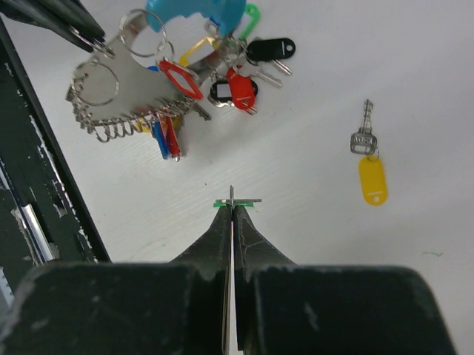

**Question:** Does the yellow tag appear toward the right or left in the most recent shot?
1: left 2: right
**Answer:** 2: right

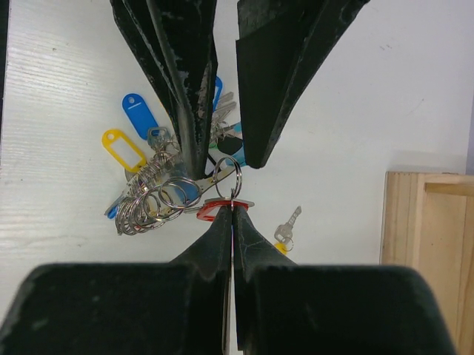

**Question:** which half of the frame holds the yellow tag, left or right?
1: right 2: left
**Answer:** 2: left

